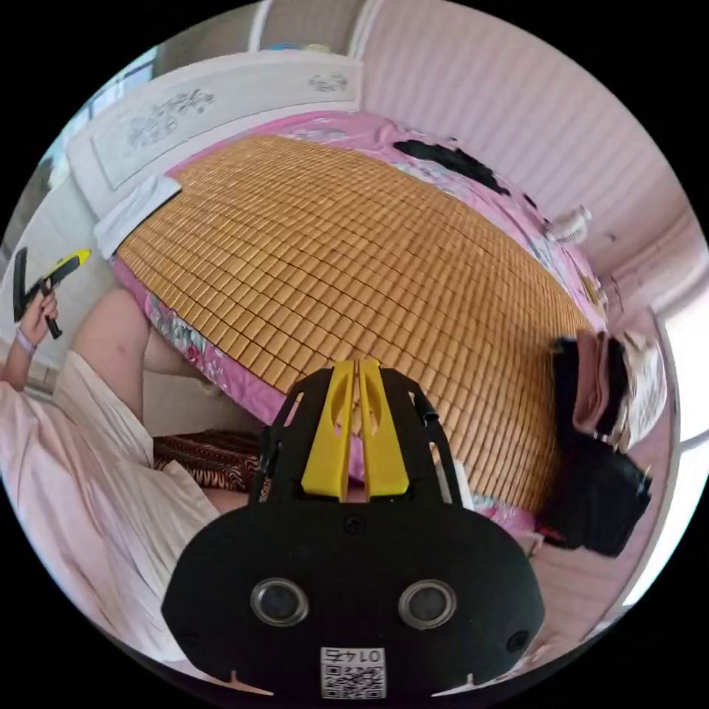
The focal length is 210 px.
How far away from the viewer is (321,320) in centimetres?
30.8

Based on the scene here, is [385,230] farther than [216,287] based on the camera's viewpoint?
Yes

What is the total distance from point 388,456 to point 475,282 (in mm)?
468

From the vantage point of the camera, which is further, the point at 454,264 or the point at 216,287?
the point at 454,264

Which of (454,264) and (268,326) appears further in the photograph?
(454,264)

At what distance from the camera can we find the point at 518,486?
0.281 metres

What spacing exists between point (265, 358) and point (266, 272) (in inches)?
6.02

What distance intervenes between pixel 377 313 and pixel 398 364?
8.9cm

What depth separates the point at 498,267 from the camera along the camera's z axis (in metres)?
0.435

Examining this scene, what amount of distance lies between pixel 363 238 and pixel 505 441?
1.565 feet

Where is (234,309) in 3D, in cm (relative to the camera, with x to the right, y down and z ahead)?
(-18.7, -8.0, 29.0)

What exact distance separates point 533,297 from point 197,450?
0.924 meters

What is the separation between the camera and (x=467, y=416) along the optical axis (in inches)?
11.99

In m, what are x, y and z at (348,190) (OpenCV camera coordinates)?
(-0.012, -0.432, 0.422)

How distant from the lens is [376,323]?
0.323 meters

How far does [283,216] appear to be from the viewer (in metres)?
0.359

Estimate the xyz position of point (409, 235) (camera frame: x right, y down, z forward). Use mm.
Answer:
(126, -278, 402)

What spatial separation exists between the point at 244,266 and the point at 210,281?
0.067 meters

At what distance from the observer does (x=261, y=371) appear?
27.6 centimetres

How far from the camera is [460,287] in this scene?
382 mm

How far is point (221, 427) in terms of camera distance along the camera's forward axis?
687mm
